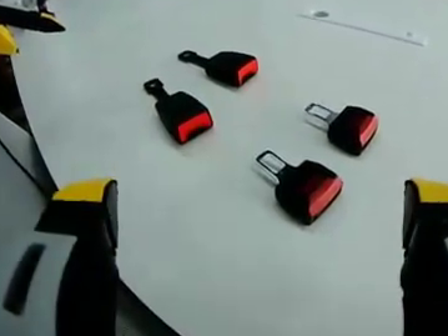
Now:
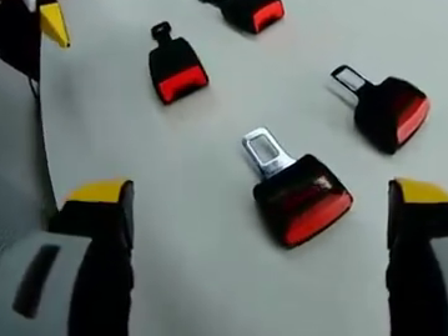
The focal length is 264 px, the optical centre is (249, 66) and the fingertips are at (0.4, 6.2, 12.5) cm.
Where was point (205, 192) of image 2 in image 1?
[233, 200]
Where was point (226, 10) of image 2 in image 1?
[210, 69]
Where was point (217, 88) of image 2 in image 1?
[218, 128]
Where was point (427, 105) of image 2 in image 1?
[376, 120]
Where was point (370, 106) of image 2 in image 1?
[337, 127]
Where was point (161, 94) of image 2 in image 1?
[177, 136]
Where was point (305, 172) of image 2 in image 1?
[309, 169]
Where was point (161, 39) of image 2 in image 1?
[157, 93]
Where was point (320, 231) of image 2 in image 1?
[326, 208]
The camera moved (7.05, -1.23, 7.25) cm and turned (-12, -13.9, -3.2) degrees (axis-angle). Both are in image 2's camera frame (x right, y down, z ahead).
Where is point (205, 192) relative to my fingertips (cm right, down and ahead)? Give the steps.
In image 1: (233, 200)
Lens distortion: large, but it has little effect on this depth
With the camera's turn undone = (233, 200) rotated by (12, 13.9, 3.2) degrees = (291, 138)
Parallax in x = 291 − 205 = 86 px
Pixels from centre = 291 − 249 = 42 px
Depth = (focal length × move right − pixels from centre × move ahead) ÷ parallax = (264 × 7.05 − 42 × 7.25) ÷ 86 = (1861.2 − 304.5) ÷ 86 = 1556.7 ÷ 86 = 18.1 cm
Right of the camera ≈ -3.3 cm
Down from the camera ≈ 9.5 cm
From the fingertips = (right, down, depth) − fingertips = (-3.3, 9.5, 18.1) − (0.4, 6.2, 12.5) = (-3.7, 3.3, 5.6) cm
Would closing now pinch that exact spot? no
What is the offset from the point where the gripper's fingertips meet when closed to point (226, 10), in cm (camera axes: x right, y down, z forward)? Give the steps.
In image 1: (210, 69)
Lens distortion: small
With the camera's turn undone = (210, 69) rotated by (12, 13.9, 3.2) degrees = (276, 13)
Parallax in x = 276 − 226 = 50 px
Pixels from centre = 276 − 249 = 27 px
Depth = (focal length × move right − pixels from centre × move ahead) ÷ parallax = (264 × 7.05 − 27 × 7.25) ÷ 50 = (1861.2 − 195.75) ÷ 50 = 1665.45 ÷ 50 = 33.3 cm
Right of the camera ≈ -2.9 cm
Down from the camera ≈ -7.2 cm
From the fingertips = (right, down, depth) − fingertips = (-2.9, -7.2, 33.3) − (0.4, 6.2, 12.5) = (-3.3, -13.4, 20.8) cm
Would closing now pinch that exact spot? no
